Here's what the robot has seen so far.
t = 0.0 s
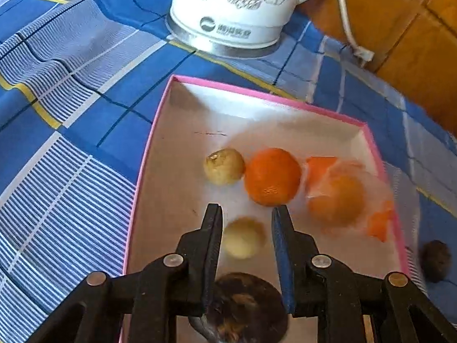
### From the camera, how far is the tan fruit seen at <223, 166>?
16.1 cm

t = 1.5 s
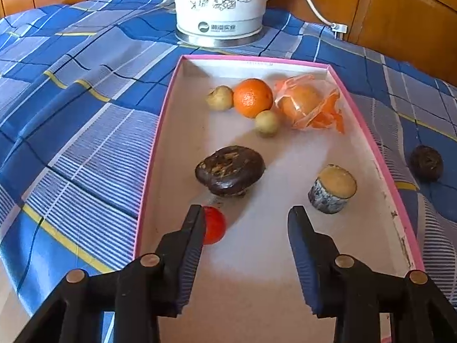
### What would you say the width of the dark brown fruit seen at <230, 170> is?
4.4 cm

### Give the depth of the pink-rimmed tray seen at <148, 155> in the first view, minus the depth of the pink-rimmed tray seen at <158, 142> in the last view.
-5.3 cm

